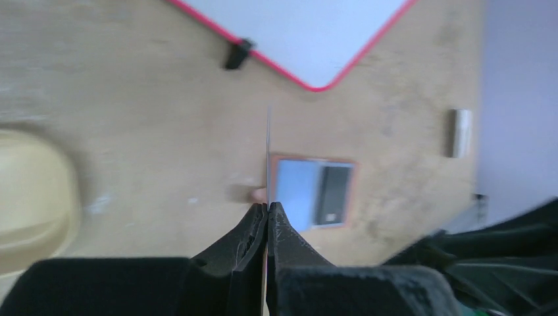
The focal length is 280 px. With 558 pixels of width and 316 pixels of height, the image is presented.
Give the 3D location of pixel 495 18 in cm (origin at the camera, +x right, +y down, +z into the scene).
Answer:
(46.4, -31.0, 61.1)

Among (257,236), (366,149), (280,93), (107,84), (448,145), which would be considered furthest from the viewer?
(448,145)

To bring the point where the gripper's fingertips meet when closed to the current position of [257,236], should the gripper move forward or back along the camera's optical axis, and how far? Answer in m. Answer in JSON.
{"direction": "back", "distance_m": 0.054}

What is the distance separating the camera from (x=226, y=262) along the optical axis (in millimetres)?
72

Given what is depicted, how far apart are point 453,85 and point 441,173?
208mm

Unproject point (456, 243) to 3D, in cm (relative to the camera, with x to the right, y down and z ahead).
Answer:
(18.2, 8.7, 29.4)

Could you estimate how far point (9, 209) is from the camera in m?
0.220

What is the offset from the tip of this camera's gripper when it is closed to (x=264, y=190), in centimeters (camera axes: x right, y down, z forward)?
(-1.6, 1.3, 21.8)

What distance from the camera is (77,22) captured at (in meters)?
0.230

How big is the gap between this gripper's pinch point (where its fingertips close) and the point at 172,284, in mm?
118

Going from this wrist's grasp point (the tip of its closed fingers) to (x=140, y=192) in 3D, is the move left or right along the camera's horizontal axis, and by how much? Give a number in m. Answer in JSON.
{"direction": "left", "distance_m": 0.133}

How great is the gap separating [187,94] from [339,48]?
0.169 meters

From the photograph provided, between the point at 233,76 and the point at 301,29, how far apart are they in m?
0.091

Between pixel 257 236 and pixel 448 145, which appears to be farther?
pixel 448 145

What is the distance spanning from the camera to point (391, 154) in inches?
20.95

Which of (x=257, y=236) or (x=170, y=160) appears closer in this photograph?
(x=257, y=236)

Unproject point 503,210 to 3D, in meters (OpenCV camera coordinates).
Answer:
(0.544, 0.122, 0.691)

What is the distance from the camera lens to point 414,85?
21.74 inches

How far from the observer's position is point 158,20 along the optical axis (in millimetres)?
266

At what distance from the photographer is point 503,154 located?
26.10 inches

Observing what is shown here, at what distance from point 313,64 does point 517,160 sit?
0.614m

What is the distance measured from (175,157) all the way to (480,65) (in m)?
0.712

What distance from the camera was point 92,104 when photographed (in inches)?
9.58

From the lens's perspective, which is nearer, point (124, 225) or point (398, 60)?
point (124, 225)

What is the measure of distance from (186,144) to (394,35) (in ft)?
1.341

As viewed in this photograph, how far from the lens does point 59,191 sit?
0.237 metres

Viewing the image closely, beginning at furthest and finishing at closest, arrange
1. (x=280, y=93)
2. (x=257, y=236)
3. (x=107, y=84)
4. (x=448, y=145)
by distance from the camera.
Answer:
1. (x=448, y=145)
2. (x=280, y=93)
3. (x=107, y=84)
4. (x=257, y=236)
